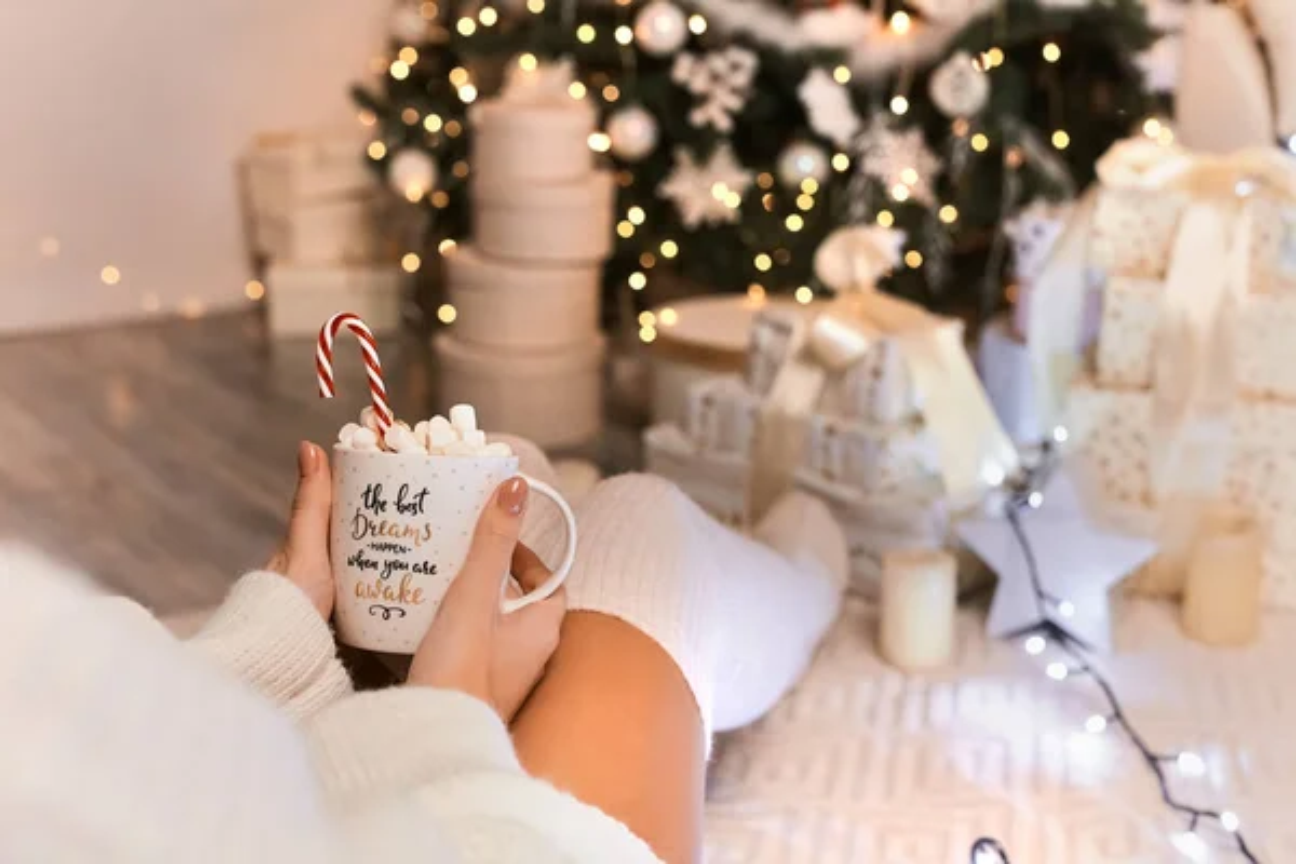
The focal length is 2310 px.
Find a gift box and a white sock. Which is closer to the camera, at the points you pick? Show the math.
Gift box: at (331, 297), depth ≈ 418.2 cm
White sock: at (713, 588), depth ≈ 210.0 cm
Depths: 210.0 < 418.2
Closer to the camera: white sock
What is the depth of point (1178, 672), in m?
2.433
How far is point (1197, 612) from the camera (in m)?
2.508
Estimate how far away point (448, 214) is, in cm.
389.0
